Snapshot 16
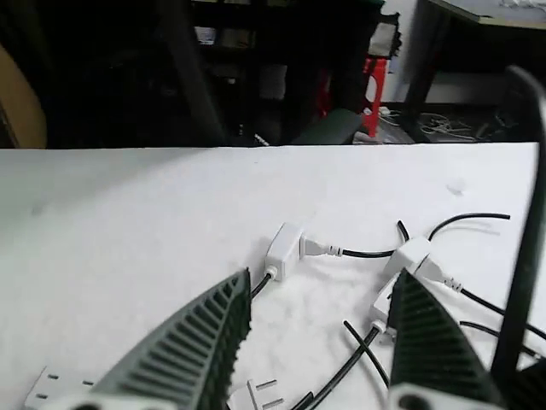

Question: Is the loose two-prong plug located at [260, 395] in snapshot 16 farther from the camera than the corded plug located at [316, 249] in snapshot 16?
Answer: No.

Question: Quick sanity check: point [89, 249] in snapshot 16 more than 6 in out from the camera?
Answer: Yes.

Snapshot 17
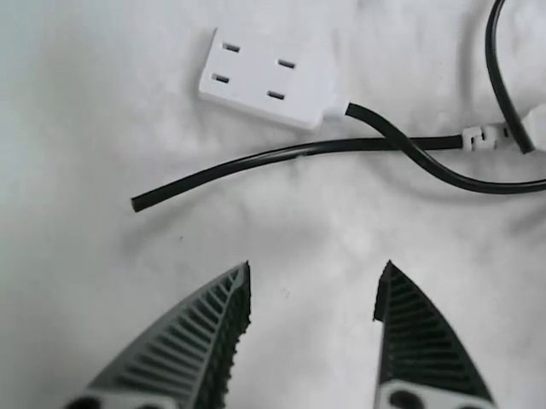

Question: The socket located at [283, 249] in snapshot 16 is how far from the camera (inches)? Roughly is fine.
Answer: Depth: 13 in.

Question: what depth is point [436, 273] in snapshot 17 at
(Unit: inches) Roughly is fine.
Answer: Point [436, 273] in snapshot 17 sits about 6 in away.

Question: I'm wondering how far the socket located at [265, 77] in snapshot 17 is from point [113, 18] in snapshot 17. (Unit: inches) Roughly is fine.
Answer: The distance is about 3 in.

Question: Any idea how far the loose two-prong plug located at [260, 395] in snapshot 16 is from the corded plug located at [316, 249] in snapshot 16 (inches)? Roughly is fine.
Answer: Best guess: 5 in.

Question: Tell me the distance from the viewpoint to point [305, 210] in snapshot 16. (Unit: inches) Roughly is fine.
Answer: It's roughly 16 in from the lens.

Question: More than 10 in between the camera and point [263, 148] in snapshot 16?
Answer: Yes.

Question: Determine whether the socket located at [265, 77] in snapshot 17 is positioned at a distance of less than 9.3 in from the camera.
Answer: Yes.

